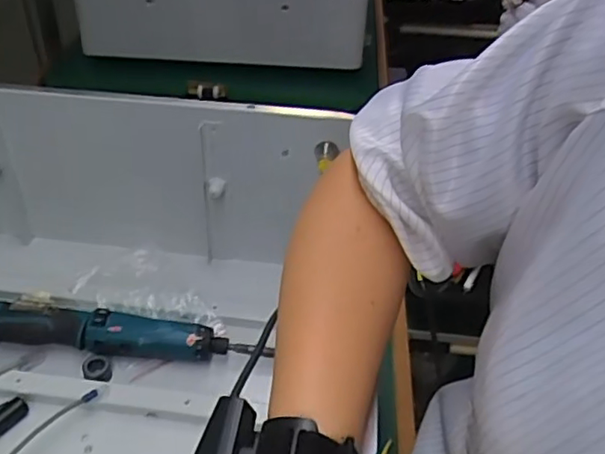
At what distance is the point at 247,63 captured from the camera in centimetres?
138.4

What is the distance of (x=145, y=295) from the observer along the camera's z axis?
2.315 ft

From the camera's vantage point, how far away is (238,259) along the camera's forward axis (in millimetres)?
789

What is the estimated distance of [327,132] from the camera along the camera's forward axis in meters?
0.65

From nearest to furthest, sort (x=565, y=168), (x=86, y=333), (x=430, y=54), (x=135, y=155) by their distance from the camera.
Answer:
(x=565, y=168) → (x=86, y=333) → (x=135, y=155) → (x=430, y=54)

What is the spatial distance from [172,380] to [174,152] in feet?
0.85

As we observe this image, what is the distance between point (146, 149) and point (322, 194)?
383 millimetres

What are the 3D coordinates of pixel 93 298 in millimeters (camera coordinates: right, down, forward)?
(-252, 86, 708)

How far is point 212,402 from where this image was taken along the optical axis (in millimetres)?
612

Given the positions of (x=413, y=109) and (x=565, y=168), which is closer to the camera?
(x=565, y=168)

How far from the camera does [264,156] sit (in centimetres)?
67.8

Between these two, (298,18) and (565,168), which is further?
(298,18)

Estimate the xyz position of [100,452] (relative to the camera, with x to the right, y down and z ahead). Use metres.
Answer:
(-0.193, 0.215, 0.566)

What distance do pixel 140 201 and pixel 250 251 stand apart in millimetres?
159

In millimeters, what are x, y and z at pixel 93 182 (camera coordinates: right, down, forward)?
(-265, -56, 740)

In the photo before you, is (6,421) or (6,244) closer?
(6,421)

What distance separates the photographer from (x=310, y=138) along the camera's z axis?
0.66m

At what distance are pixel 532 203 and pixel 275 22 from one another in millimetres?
1121

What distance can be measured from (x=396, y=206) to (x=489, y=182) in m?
0.06

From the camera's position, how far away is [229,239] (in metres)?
0.77

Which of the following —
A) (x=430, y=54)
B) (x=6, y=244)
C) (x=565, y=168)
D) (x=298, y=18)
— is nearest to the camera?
(x=565, y=168)

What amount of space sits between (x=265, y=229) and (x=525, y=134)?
1.612 feet

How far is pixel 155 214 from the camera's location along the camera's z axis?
78.2 centimetres
